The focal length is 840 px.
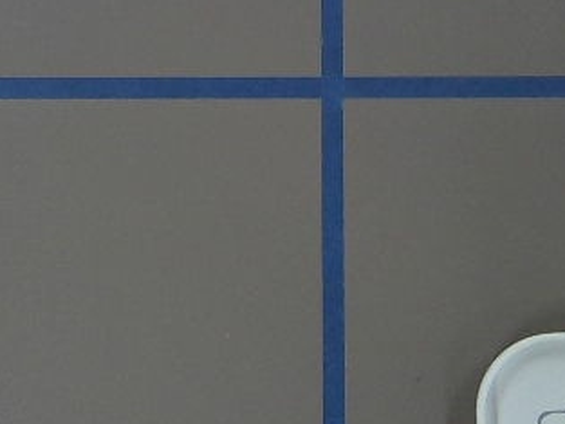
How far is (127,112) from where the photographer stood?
38.2cm

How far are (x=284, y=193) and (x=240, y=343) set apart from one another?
7.0 cm

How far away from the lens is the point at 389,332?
1.248ft

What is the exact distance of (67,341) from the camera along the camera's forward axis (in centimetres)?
38.0

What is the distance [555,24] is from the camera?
0.384 meters

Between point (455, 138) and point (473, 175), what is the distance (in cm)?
1.9

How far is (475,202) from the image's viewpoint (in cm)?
38.2

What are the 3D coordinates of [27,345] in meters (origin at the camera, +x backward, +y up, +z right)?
(-0.380, -0.060, -0.115)

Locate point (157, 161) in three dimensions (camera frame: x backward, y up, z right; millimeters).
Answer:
(-382, 23, -57)

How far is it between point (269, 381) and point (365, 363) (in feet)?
0.143

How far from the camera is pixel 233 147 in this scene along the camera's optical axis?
0.382 m

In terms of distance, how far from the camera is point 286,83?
1.255ft

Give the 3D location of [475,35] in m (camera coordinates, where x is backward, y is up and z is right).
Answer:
(-0.384, 0.081, 0.089)

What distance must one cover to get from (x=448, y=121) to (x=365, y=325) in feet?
0.328

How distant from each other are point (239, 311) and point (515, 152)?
0.474 feet

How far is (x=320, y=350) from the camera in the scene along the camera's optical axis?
380 millimetres

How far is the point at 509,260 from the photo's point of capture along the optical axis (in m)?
0.381

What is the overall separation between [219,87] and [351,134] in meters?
0.064
